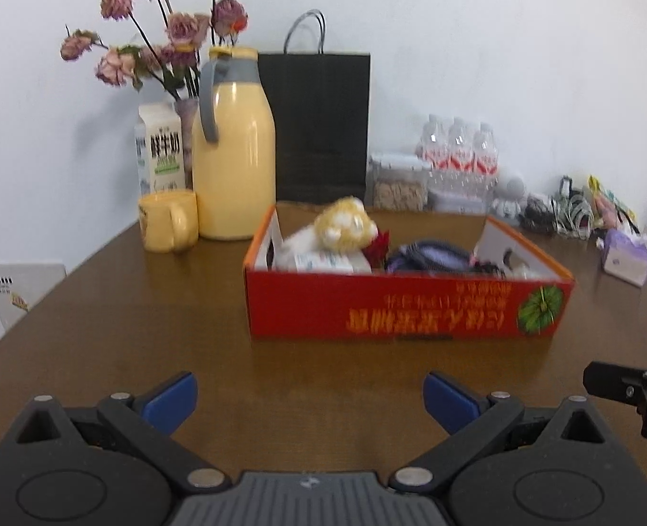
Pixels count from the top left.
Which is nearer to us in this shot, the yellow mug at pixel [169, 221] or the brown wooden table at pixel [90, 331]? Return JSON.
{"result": "brown wooden table"}
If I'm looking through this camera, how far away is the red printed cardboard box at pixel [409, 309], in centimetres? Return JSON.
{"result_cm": 30.4}
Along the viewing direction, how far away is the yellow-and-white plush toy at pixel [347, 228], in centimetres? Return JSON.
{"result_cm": 36.1}
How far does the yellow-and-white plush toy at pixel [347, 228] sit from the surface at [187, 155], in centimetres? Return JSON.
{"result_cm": 41.7}
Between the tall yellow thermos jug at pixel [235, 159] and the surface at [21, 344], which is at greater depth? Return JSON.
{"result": "tall yellow thermos jug at pixel [235, 159]"}
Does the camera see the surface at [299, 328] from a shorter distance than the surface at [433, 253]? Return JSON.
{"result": true}
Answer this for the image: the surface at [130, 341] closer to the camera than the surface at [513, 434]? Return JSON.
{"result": false}
